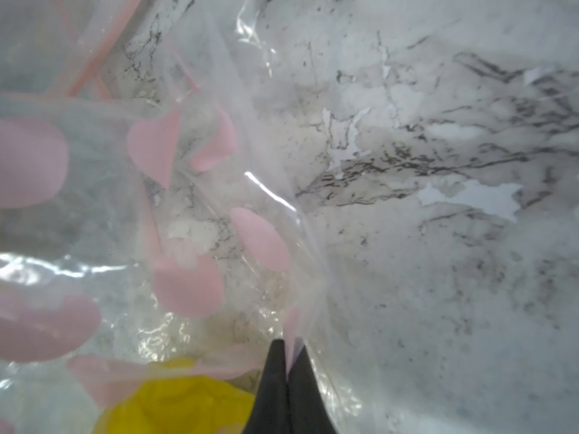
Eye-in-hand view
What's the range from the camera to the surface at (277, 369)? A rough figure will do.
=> about 77 millimeters
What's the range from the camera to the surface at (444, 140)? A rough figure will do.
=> about 98 millimeters
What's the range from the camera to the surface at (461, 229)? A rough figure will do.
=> about 97 millimeters
